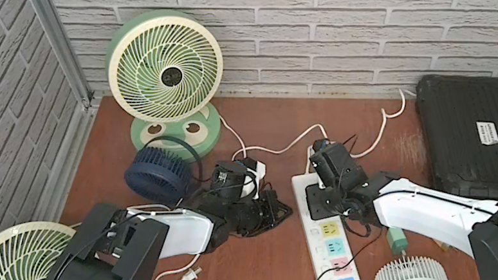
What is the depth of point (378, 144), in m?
1.113
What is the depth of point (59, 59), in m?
1.130
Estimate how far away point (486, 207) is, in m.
0.561
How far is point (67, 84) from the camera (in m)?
1.186
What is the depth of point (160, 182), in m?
0.936
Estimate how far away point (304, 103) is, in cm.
122.6
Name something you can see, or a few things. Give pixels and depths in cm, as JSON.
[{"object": "black plastic tool case", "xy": [486, 140], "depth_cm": 104.5}, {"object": "dark blue small fan", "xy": [163, 165], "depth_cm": 104.2}]
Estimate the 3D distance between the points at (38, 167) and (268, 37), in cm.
60.9
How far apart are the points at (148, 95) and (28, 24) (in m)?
0.325
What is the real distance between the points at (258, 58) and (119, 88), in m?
0.379
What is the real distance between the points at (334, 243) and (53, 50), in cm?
79.4
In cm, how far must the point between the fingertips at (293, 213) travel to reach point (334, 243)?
10.2
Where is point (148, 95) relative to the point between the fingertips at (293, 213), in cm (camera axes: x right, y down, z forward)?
-29.6, -24.0, -0.2
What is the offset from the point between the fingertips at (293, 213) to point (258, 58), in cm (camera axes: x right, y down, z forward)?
-8.3, -35.5, 21.9
